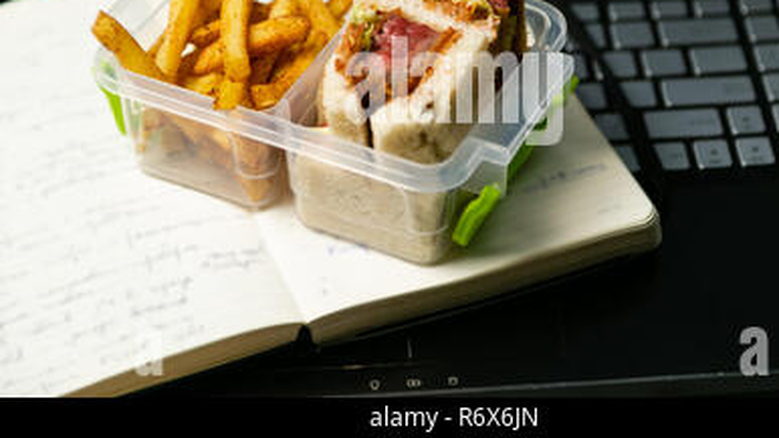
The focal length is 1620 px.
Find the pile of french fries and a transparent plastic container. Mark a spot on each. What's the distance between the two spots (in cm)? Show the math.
Pile of french fries: at (239, 39), depth ~ 63.9 cm
Transparent plastic container: at (297, 134), depth ~ 62.6 cm
Offset in the image plane ~ 4.4 cm
Depth offset = 63.9 - 62.6 = 1.3 cm
Total distance = sqrt(offset in the image plane**2 + depth offset**2) = sqrt(4.4**2 + 1.3**2) = 4.6 cm
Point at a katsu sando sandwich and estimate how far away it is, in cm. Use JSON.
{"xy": [420, 51], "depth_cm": 60.7}
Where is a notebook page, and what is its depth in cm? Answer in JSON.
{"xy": [503, 243], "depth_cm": 64.8}
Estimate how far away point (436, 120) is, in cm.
59.6
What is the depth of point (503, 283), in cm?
64.6
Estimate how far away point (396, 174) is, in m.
0.61
